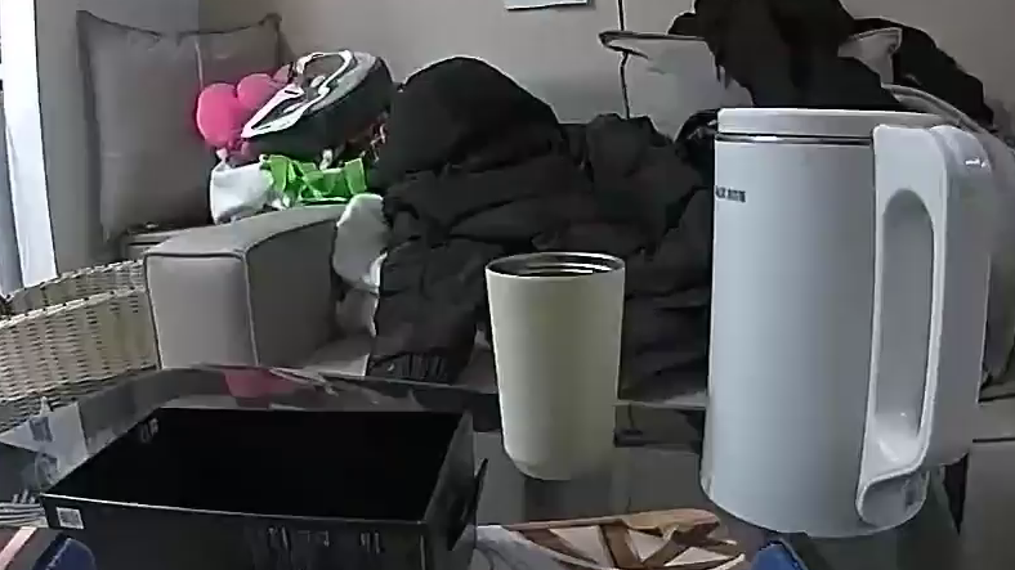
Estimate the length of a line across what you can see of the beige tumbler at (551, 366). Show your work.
Real span ≈ 7.3 cm
Opposite edges: (496, 366), (618, 366)
Apparent span = 618 − 496 = 122 px
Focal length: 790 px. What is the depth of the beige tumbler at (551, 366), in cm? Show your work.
Depth = focal length × real span ÷ apparent span = 790 × 7.3 ÷ 122 = 47.3 cm
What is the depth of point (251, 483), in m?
0.405
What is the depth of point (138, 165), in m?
1.531
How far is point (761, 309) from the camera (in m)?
0.379
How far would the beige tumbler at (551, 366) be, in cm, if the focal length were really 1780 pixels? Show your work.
Depth = focal length × real span ÷ apparent span = 1780 × 7.3 ÷ 122 = 106.5 cm
